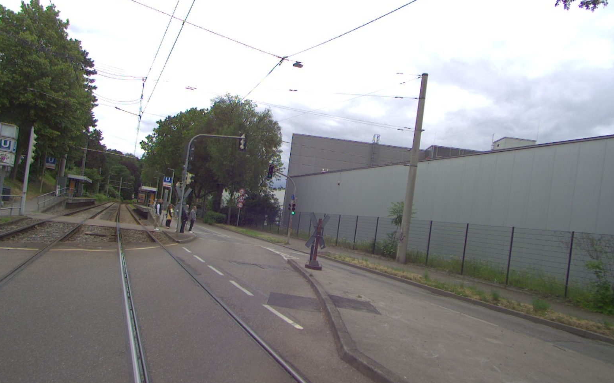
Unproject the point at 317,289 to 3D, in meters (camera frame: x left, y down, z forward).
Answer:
(-0.24, 2.25, 9.13)

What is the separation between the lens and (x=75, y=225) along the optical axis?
1857cm

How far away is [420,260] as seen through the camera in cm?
2261

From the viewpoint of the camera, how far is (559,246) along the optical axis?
62.3 feet

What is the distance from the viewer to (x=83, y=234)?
16.3 metres

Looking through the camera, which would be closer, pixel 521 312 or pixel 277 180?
pixel 521 312

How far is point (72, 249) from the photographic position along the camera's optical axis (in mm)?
10131

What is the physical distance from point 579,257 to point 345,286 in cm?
1384

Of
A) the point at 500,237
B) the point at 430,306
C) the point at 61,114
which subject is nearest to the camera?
the point at 430,306

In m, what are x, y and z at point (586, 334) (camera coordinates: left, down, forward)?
(-7.16, 3.54, 10.02)

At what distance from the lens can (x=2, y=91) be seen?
89.4 ft

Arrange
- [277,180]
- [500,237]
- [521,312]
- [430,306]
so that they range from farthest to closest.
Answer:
[277,180]
[500,237]
[521,312]
[430,306]

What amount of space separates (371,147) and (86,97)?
32.2m

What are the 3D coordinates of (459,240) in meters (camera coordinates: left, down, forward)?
(-9.44, 2.98, 24.40)

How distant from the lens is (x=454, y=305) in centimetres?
1149

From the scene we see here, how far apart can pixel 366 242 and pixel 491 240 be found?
8428 millimetres

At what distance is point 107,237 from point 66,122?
18.7 meters

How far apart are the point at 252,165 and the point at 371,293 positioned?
35.8m

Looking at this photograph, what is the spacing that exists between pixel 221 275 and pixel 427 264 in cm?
1535

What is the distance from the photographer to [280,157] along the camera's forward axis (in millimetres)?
61236

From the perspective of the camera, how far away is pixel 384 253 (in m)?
25.6

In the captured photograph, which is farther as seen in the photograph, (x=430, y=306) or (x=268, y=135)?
(x=268, y=135)

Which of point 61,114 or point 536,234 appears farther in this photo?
point 61,114
